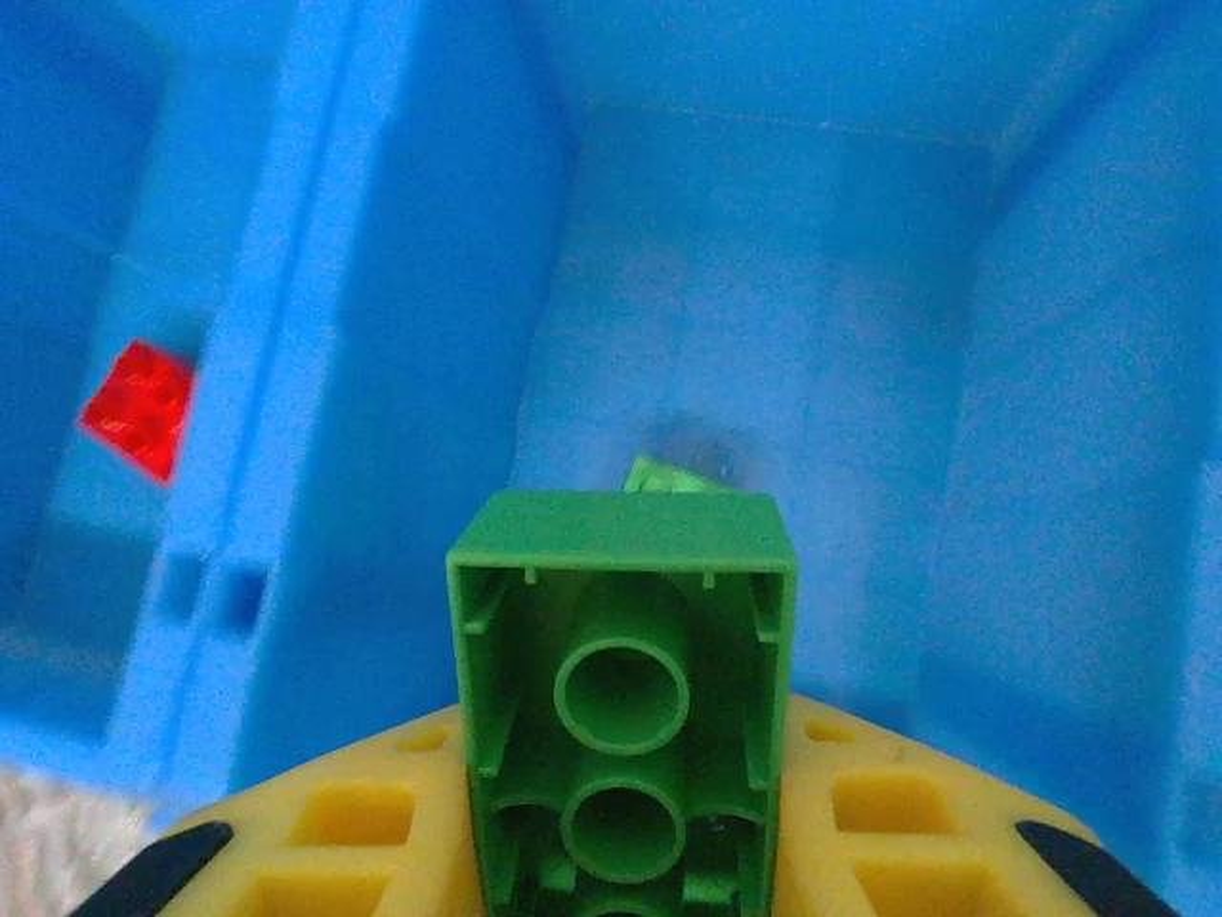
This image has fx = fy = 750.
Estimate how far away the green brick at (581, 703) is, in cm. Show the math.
Actual size ≈ 2.9 cm
Opposite edges: (463, 703), (783, 703)
Size in pixels = 783 - 463 = 320 px
Distance = focal length * actual size / size in pixels = 750 * 2.9 / 320 = 6.8 cm
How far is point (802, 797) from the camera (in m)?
0.069
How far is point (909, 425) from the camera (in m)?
0.213
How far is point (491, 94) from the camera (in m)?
0.169
